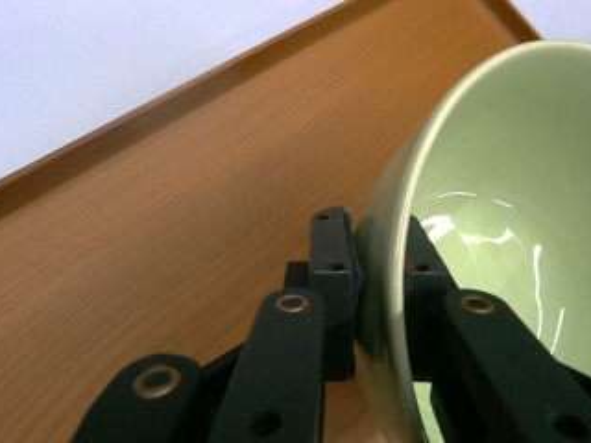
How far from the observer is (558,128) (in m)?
0.103

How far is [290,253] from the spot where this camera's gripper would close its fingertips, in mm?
69

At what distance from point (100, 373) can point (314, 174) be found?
4.70 inches

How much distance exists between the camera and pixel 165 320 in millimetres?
158

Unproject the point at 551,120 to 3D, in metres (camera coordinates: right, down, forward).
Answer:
(0.068, -0.027, 0.102)

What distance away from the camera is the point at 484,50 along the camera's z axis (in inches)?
9.77

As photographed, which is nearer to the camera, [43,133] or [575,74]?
[575,74]

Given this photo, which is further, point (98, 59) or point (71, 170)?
point (98, 59)

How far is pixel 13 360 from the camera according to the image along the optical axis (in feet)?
0.467

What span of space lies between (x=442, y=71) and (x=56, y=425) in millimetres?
250

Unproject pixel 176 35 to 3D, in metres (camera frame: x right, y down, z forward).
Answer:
(-0.057, -0.090, 0.197)

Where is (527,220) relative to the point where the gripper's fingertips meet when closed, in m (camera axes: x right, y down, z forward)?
(0.065, -0.008, 0.023)

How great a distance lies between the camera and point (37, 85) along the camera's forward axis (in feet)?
0.567

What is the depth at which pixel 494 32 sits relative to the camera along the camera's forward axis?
0.838ft

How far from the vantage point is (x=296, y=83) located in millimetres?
204

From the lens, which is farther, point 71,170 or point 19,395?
point 71,170

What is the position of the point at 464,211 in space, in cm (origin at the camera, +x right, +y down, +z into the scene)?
(6.0, -0.4, 13.8)

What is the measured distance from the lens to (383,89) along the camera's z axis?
0.218 metres

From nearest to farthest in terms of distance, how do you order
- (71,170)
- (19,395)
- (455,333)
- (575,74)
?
(455,333) → (575,74) → (19,395) → (71,170)

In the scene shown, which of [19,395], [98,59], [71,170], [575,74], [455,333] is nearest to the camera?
[455,333]

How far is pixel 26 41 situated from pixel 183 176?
87 mm

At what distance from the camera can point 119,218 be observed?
0.164 meters

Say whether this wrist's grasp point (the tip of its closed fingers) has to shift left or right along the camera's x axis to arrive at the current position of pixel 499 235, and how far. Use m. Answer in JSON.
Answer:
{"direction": "right", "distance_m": 0.057}

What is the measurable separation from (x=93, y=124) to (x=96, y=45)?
1.57 inches

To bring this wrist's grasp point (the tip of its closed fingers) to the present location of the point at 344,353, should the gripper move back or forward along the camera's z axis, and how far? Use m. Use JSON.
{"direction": "back", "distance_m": 0.038}
